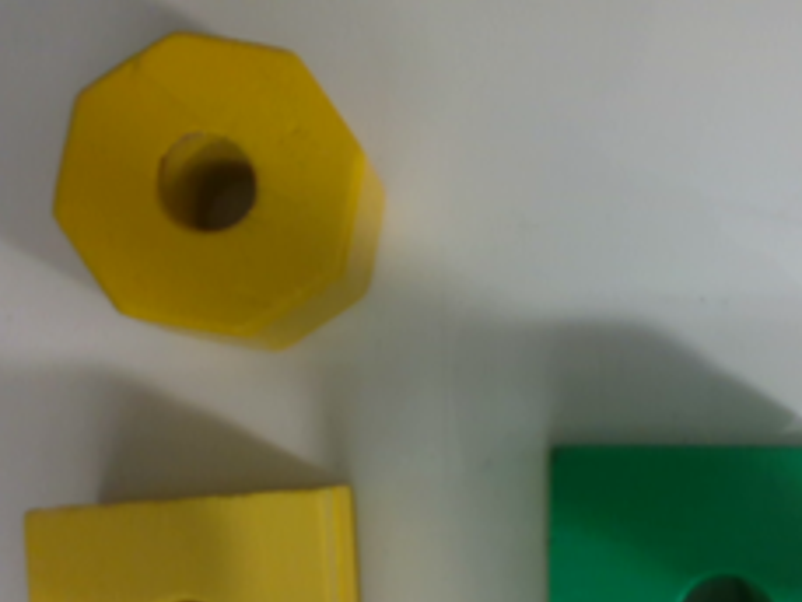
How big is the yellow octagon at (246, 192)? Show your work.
True span ≈ 5.4 cm
Edge pixels: (64, 153), (379, 221)
Span in pixels = √((379 − 64)² + (221 − 153)²) = 322 px
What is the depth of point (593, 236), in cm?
21.2
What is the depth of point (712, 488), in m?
0.049
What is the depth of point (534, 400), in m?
0.211
